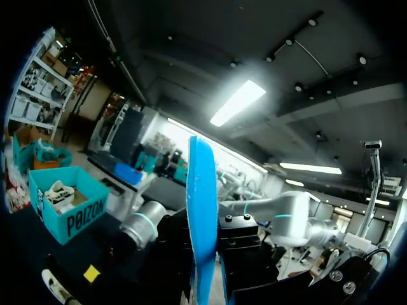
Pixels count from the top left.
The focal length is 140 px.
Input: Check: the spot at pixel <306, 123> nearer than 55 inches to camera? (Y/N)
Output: N
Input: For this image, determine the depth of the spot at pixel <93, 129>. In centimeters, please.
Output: 286 centimeters
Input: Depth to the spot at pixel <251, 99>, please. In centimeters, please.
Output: 184 centimeters
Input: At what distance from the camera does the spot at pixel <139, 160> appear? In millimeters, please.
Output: 1961 millimeters
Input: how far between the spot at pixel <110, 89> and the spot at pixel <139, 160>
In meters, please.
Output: 3.06 meters
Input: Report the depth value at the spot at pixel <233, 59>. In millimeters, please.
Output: 1877 millimeters
